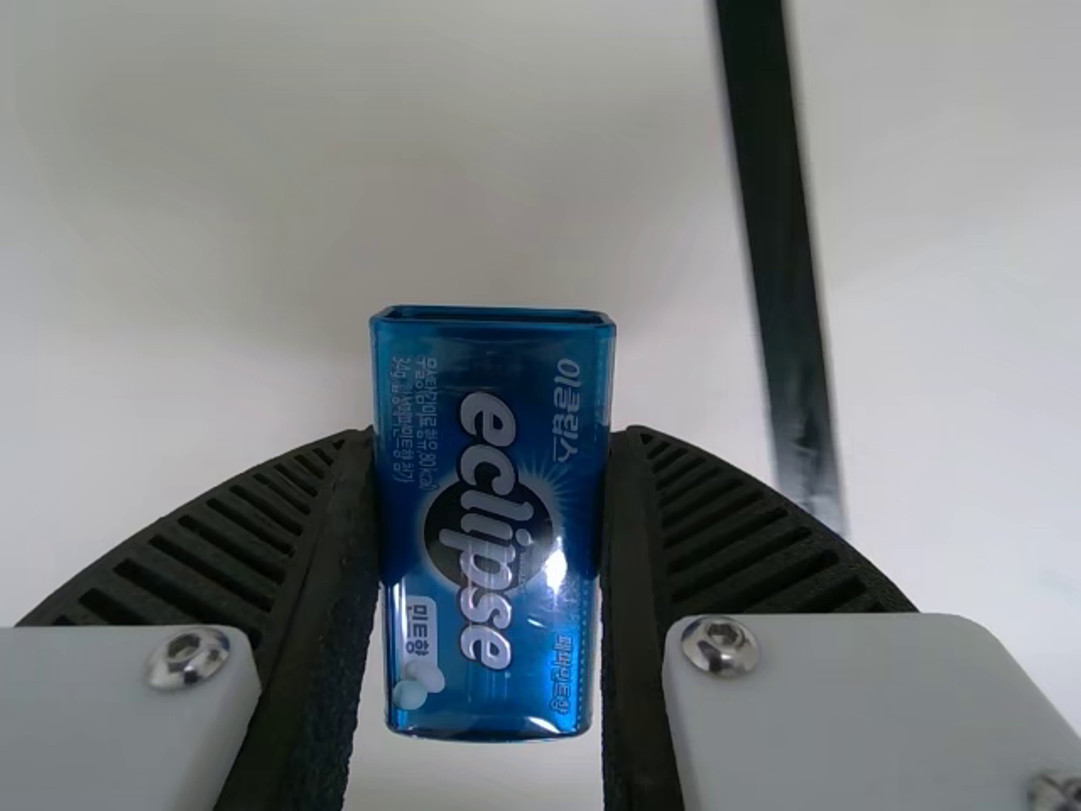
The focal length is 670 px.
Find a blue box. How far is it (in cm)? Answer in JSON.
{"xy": [492, 685], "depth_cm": 11.2}
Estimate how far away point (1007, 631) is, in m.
0.198
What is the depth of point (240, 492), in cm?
9.7
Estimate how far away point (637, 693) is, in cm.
6.5
